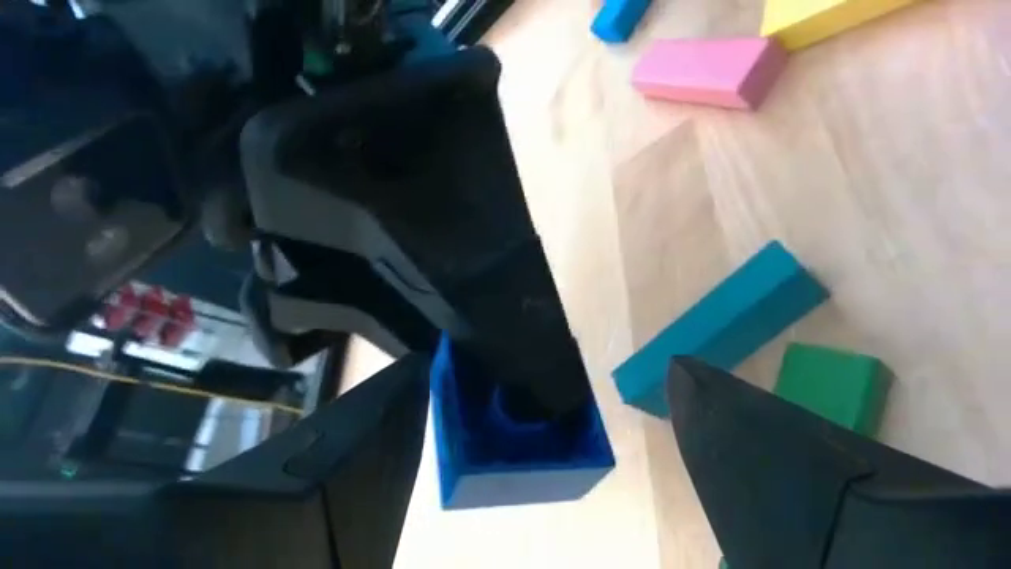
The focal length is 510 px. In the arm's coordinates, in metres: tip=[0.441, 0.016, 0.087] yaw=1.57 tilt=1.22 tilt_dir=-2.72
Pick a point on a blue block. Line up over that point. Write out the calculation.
Blue block: pixel (514, 440)
Where the gripper would land: (556, 378)
Error right in the picture ≈ -0.008 m
Error up in the picture ≈ -0.013 m
Picture right, in the arm's axes = (cos(yaw), sin(yaw)) = (cos(1.57), sin(1.57)) = (0.001, 1.000)
Picture up, in the arm's axes = (-sin(yaw), cos(yaw)) = (-1.000, 0.001)
Move = error right × picture right + error up × picture up = -0.008 × (0.001, 1.000) + (-0.013) × (-1.000, 0.001) = (0.013, -0.008) m
New position = tip + move = (0.441, 0.016) + (0.013, -0.008) = (0.454, 0.008) m
Distance to move = √(0.013² + (-0.008)²) = 0.015 m
Lined up already (within 0.02 m)? 0.015 < 0.02, so yes
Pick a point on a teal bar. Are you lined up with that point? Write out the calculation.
Teal bar: pixel (719, 323)
Where the gripper would land: (556, 378)
Error right in the picture ≈ 0.010 m
Error up in the picture ≈ 0.040 m
Picture right, in the arm's axes = (cos(yaw), sin(yaw)) = (cos(1.57), sin(1.57)) = (0.001, 1.000)
Picture up, in the arm's axes = (-sin(yaw), cos(yaw)) = (-1.000, 0.001)
Move = error right × picture right + error up × picture up = 0.010 × (0.001, 1.000) + 0.040 × (-1.000, 0.001) = (-0.040, 0.010) m
New position = tip + move = (0.441, 0.016) + (-0.040, 0.010) = (0.401, 0.026) m
Distance to move = √((-0.040)² + 0.010²) = 0.041 m
Lined up (within 0.02 m)? 0.041 ≥ 0.02, so no
